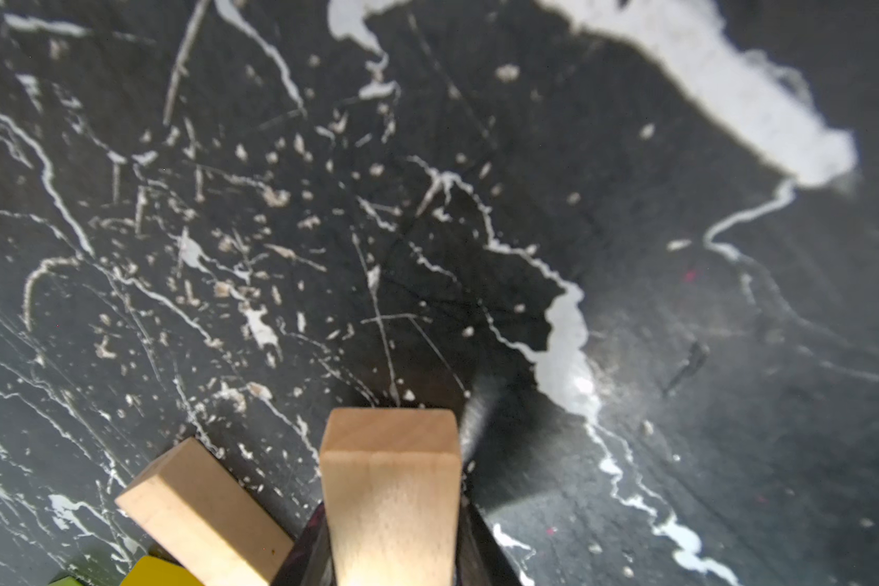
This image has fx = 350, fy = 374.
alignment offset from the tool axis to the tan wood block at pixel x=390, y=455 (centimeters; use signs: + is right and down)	+0, -4
